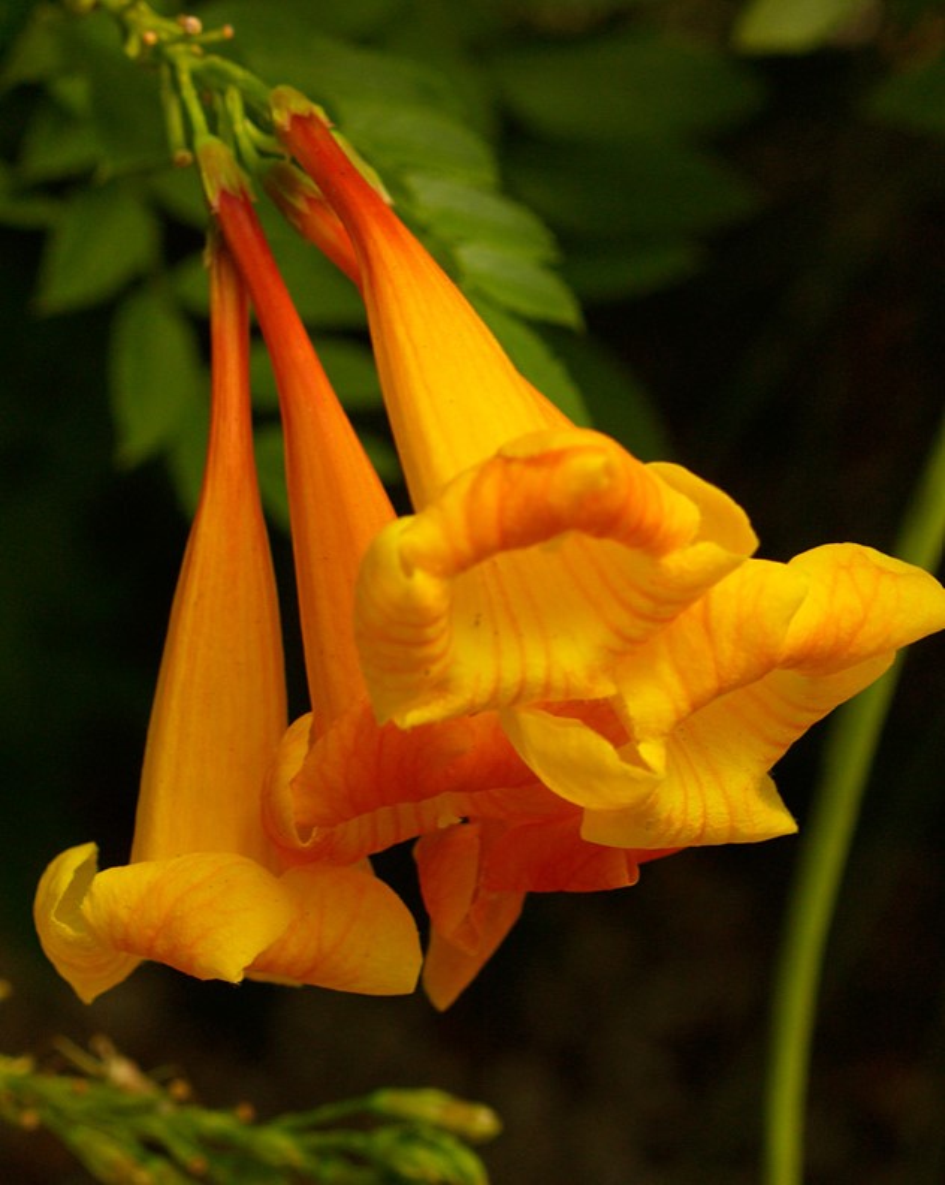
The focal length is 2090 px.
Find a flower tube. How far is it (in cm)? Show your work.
Position in the image: (220, 771)
Opposite edges: (220, 250), (220, 974)
Span in the image = 974 - 250 = 724 px
True span ≈ 4.8 cm
Depth = focal length × true span / span in the image = 2090 × 4.8 / 724 = 13.9 cm
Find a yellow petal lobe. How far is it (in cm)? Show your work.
Position in the image: (536, 576)
Opposite edges: (362, 654), (724, 495)
Span in the image = √((724 - 362)² + (654 - 495)²) = 395 px
True span ≈ 2.3 cm
Depth = focal length × true span / span in the image = 2090 × 2.3 / 395 = 12.2 cm
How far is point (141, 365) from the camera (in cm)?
17.9
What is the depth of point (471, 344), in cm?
13.4
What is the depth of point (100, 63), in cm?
17.3
